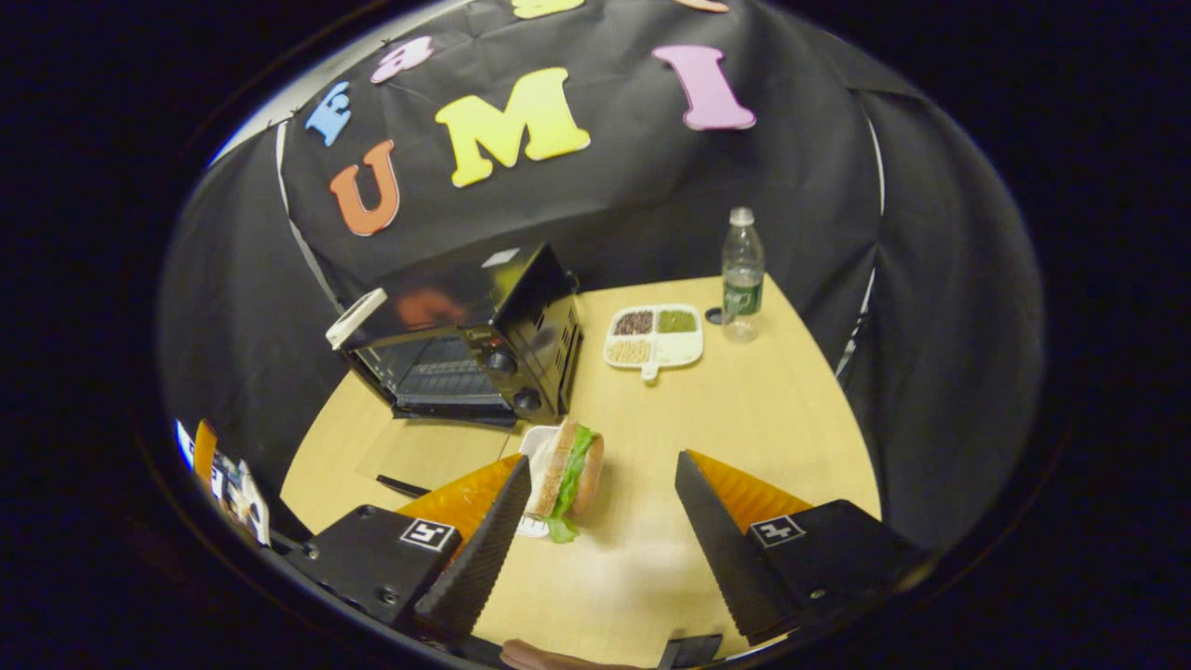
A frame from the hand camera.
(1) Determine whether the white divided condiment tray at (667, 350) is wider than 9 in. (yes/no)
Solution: No
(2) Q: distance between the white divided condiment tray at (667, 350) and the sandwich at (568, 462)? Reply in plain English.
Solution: The actual distance between the white divided condiment tray at (667, 350) and the sandwich at (568, 462) is close to 11.1 in.
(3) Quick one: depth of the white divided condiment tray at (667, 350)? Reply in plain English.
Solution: The white divided condiment tray at (667, 350) has a depth from the camera of 17.8 in.
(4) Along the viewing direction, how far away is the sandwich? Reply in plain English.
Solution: From the lens, the sandwich is about 8.7 in away.
